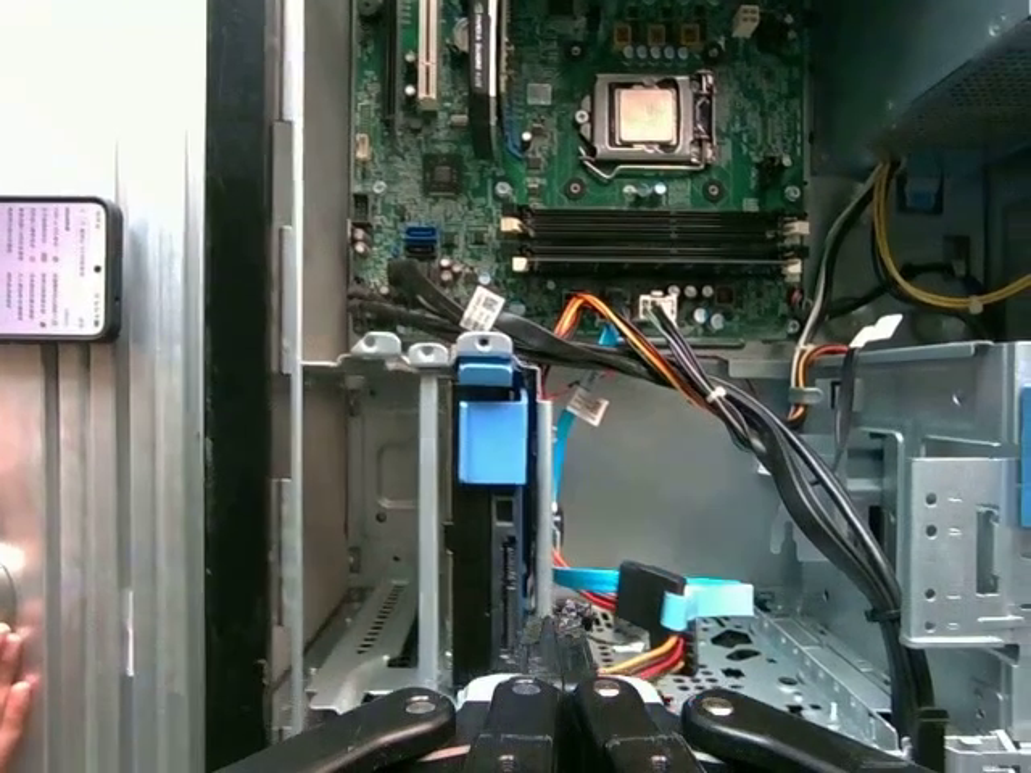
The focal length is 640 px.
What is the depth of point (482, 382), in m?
0.20
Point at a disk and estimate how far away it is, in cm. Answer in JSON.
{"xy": [485, 558], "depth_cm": 20.7}
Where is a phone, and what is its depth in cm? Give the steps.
Position in the image: (57, 266)
Edges: (61, 197), (61, 338)
Size in pixels = 338 - 197 = 141 px
Actual size ≈ 7.7 cm
Distance = focal length · actual size / size in pixels = 640 · 7.7 / 141 = 35.0 cm
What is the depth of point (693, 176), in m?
0.34
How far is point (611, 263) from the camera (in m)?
0.32
